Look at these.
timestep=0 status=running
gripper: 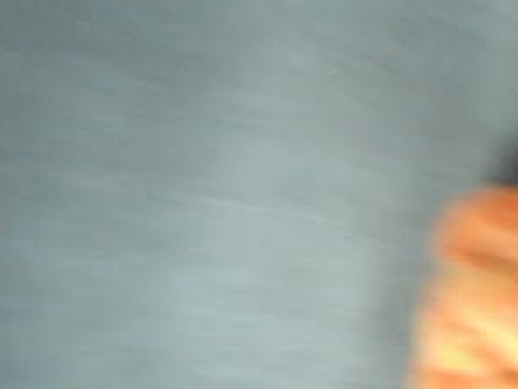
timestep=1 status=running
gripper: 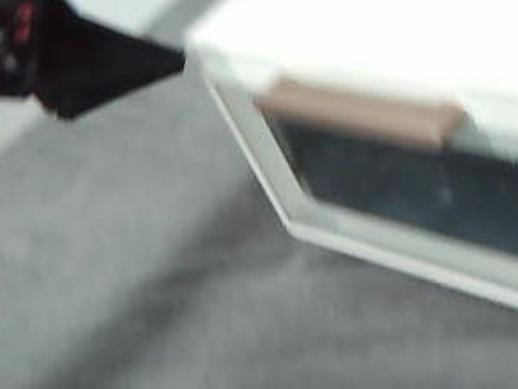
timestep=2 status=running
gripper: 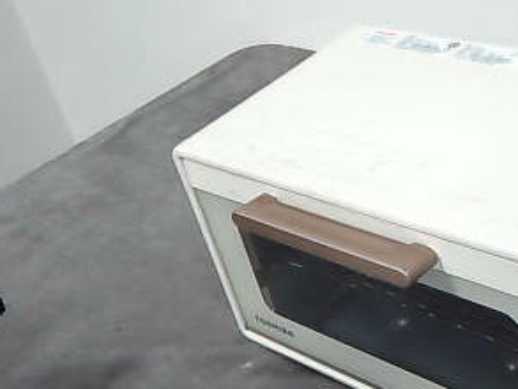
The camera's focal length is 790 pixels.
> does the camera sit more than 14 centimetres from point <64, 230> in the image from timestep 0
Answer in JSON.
{"estimate": true}
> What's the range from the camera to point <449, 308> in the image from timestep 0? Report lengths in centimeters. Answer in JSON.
{"estimate_cm": 21.0}
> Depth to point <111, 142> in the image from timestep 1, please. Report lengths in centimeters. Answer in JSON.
{"estimate_cm": 91.3}
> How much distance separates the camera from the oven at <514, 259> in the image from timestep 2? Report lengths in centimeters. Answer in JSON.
{"estimate_cm": 38.1}
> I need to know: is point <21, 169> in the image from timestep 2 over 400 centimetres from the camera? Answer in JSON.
{"estimate": false}
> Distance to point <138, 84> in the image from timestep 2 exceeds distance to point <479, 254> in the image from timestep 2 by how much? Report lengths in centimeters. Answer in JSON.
{"estimate_cm": 115.6}
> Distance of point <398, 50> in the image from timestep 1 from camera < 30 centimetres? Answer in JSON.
{"estimate": false}
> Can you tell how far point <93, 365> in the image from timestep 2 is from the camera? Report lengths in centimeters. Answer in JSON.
{"estimate_cm": 70.5}
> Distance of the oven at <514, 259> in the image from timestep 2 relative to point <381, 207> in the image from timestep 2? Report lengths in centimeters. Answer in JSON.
{"estimate_cm": 8.7}
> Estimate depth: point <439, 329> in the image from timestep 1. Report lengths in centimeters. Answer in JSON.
{"estimate_cm": 54.0}
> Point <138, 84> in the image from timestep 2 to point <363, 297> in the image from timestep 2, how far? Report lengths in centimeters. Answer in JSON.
{"estimate_cm": 110.6}
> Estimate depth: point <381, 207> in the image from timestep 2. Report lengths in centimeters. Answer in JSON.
{"estimate_cm": 44.0}
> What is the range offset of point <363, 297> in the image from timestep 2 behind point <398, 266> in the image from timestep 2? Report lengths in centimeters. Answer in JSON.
{"estimate_cm": 10.2}
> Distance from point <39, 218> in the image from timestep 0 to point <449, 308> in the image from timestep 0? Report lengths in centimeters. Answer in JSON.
{"estimate_cm": 15.3}
